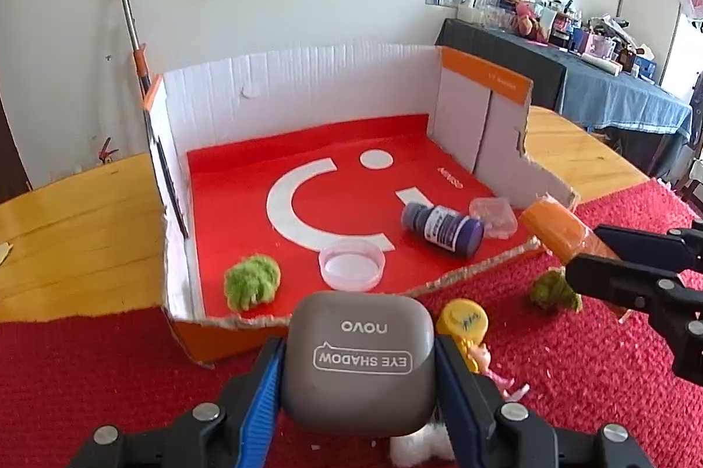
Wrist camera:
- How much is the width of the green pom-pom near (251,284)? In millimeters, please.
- ~36 mm
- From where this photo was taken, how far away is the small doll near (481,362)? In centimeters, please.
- ~17.7 cm
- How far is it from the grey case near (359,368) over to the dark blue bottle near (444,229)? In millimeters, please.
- ~155 mm
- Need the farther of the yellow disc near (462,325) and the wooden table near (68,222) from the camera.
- the wooden table
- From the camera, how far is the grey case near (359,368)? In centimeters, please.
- ~10.5 cm
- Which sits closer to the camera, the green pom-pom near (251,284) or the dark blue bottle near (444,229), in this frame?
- the green pom-pom
